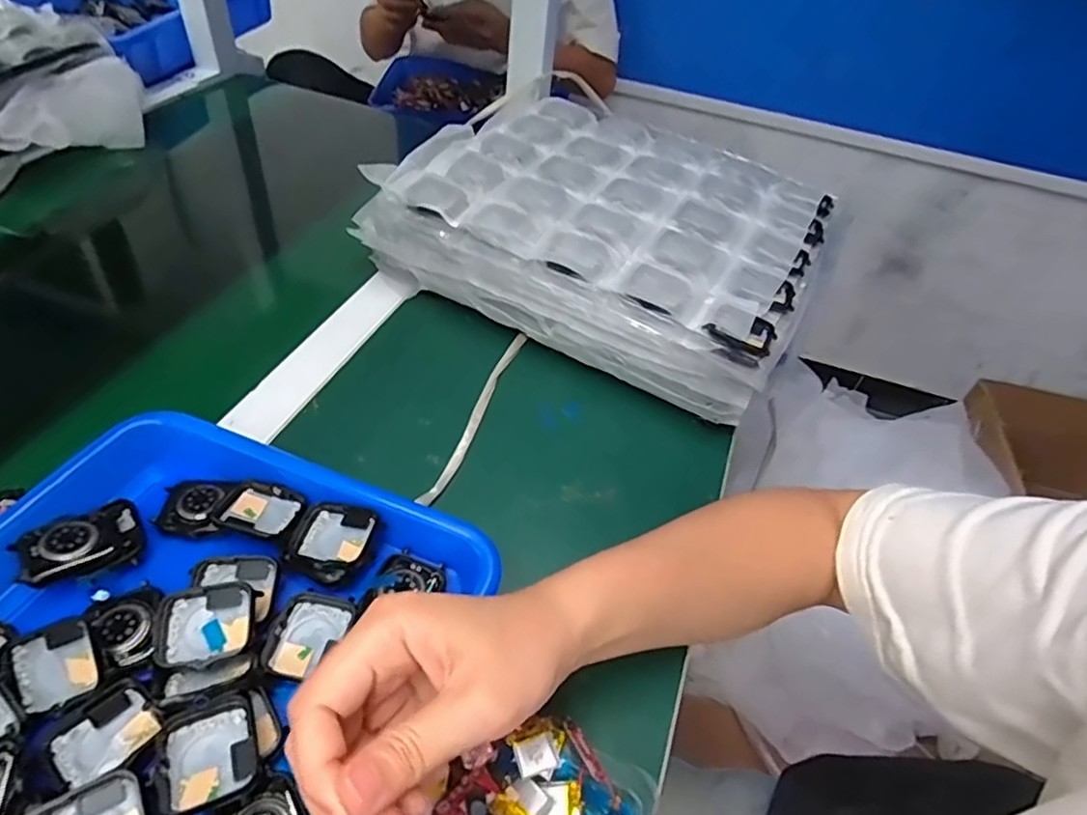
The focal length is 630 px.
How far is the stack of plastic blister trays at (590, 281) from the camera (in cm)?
55.5
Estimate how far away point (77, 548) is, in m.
0.318
